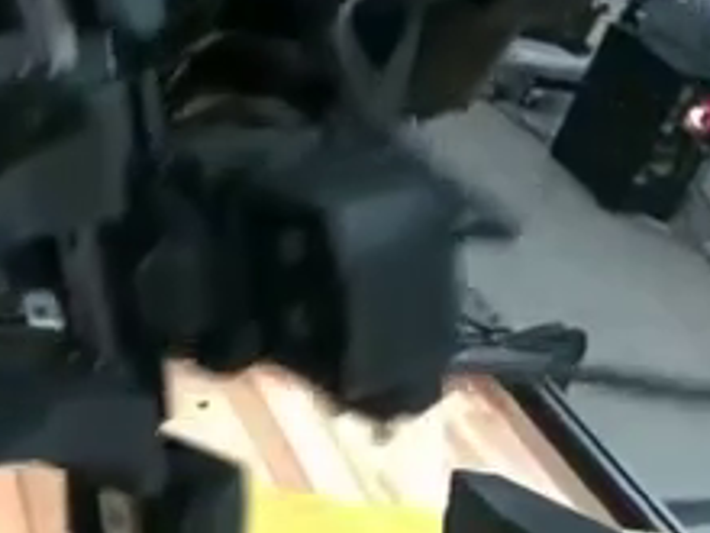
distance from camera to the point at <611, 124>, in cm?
368

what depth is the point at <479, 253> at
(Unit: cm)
306

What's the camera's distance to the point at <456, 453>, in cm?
64

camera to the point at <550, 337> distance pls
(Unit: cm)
76

